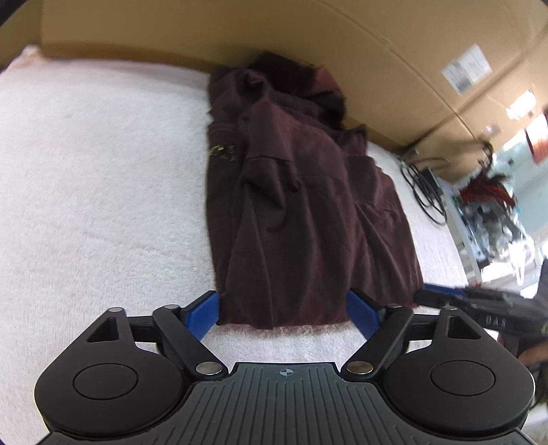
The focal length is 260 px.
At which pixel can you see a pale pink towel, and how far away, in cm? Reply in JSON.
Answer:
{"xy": [103, 171], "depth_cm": 16.7}

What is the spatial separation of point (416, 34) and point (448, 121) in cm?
22.2

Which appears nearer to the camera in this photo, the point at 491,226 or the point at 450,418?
the point at 450,418

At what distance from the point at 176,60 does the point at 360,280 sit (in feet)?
1.104

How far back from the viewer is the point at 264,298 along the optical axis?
169 mm

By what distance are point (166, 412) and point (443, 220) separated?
0.557 meters

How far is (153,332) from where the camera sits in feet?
0.265

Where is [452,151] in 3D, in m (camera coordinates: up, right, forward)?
(0.191, 0.403, 0.490)

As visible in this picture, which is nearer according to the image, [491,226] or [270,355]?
[270,355]

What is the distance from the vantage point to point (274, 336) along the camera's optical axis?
0.180 metres

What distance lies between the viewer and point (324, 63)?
0.941ft

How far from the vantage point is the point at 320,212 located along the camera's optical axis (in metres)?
0.216

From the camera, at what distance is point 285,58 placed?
253 mm

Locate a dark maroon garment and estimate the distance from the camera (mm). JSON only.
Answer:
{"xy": [301, 212], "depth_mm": 205}

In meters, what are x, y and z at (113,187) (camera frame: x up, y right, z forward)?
(0.036, -0.135, 0.167)

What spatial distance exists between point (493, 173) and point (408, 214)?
403 mm

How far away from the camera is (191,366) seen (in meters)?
0.061

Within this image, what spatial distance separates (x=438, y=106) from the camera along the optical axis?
0.357m

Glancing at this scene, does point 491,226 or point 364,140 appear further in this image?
point 491,226
